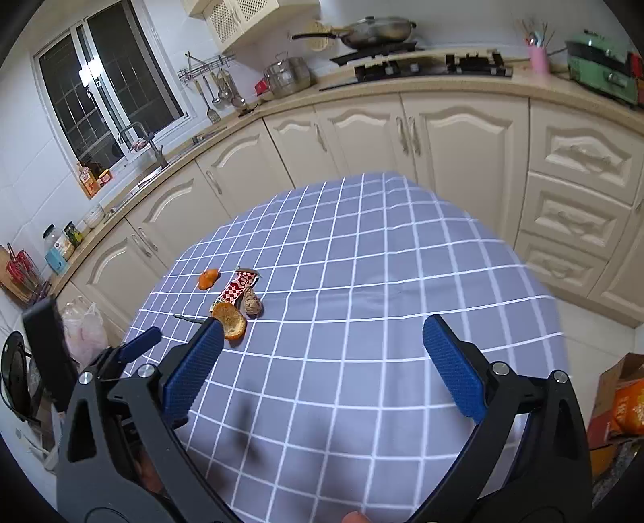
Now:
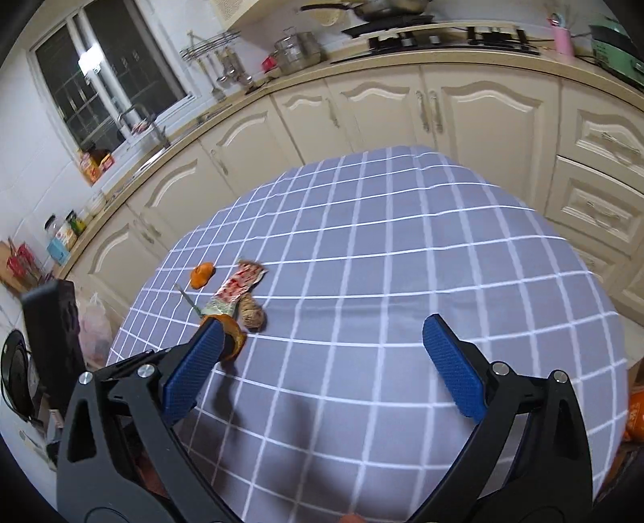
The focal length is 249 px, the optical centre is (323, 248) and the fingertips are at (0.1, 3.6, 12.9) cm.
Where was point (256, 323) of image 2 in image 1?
[255, 310]
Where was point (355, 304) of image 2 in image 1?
[329, 294]
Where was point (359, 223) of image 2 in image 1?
[334, 236]
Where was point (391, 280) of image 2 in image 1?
[357, 276]
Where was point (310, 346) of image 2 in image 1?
[296, 325]
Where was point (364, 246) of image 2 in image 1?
[338, 253]
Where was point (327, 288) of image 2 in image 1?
[309, 284]
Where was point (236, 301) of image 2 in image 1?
[238, 297]
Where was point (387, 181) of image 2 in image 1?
[359, 203]
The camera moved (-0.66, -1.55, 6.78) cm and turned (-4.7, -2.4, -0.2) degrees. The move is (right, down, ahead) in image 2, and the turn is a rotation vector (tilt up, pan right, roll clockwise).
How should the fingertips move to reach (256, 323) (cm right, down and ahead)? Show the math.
In image 1: (255, 310)
Lens distortion: small
Without the rotation = (255, 310) rotated by (4.7, 2.4, 0.2) degrees = (267, 288)
Shift in y = 288 - 323 = -35 px
Pixels from centre = 288 - 248 = 40 px
Depth = (focal length * move down - pixels from centre * move ahead) / shift = (249 * (-1.55) - 40 * 6.78) / (-35) = (-385.95 - 271.2) / (-35) = -657.15 / (-35) = 18.8 cm
Right of the camera ≈ -5.4 cm
Down from the camera ≈ 6.0 cm
From the fingertips = (right, down, depth) - fingertips = (-5.4, 6.0, 18.8) - (0.1, 3.6, 12.9) = (-5.5, 2.4, 5.9) cm
Is that point where the fingertips would close? no
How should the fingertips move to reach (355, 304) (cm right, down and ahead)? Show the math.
In image 1: (329, 294)
Lens distortion: small
Without the rotation = (329, 294) rotated by (4.7, 2.4, 0.2) degrees = (339, 273)
Shift in y = 273 - 304 = -31 px
Pixels from centre = 273 - 248 = 25 px
Depth = (focal length * move down - pixels from centre * move ahead) / shift = (249 * (-1.55) - 25 * 6.78) / (-31) = (-385.95 - 169.5) / (-31) = -555.45 / (-31) = 17.9 cm
Right of the camera = (x - centre x) * depth / focal length = (355 - 323) * 17.9 / 249 = 2.3 cm
Down from the camera = (y - centre y) * depth / focal length = (304 - 248) * 17.9 / 249 = 4.0 cm
From the fingertips = (right, down, depth) - fingertips = (2.3, 4.0, 17.9) - (0.1, 3.6, 12.9) = (2.2, 0.4, 5.0) cm
Is that point where the fingertips would close? no
